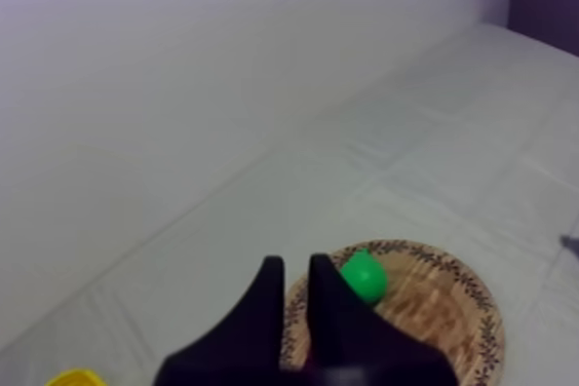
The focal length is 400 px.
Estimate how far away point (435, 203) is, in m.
0.675
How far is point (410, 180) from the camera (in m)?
0.726
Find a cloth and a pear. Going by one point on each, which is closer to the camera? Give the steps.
Cloth: at (203, 237), depth ~ 73.1 cm
Pear: at (365, 276), depth ~ 54.3 cm
Compare the depths: 54.3 < 73.1
Closer: pear
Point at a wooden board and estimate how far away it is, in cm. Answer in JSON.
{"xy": [432, 309], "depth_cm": 54.4}
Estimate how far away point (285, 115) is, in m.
0.844
